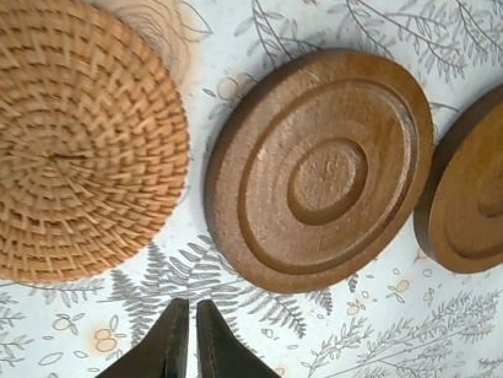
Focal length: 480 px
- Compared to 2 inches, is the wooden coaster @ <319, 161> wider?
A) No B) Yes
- B)
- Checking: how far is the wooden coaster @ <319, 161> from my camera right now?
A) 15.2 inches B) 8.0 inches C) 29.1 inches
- B)
